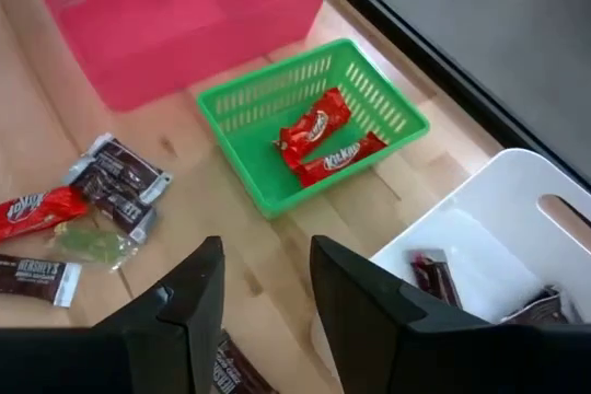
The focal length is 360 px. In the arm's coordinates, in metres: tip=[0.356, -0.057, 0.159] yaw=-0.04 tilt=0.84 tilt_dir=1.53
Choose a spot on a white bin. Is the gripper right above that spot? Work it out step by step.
White bin: pixel (507, 230)
Where the gripper would land: (257, 327)
Gap right in the picture ≈ 0.199 m
Gap up in the picture ≈ 0.070 m
Picture right, in the arm's axes = (cos(yaw), sin(yaw)) = (cos(-0.04), sin(-0.04)) = (0.999, -0.040)
Picture up, in the arm's axes = (-sin(yaw), cos(yaw)) = (0.040, 0.999)
Move = gap right × picture right + gap up × picture up = 0.199 × (0.999, -0.040) + 0.070 × (0.040, 0.999) = (0.202, 0.062) m
Target = tip + move = (0.356, -0.057) + (0.202, 0.062) = (0.558, 0.005) m
Distance to move = √(0.202² + 0.062²) = 0.211 m
Lined up (within 0.02 m)? 0.211 ≥ 0.02, so no
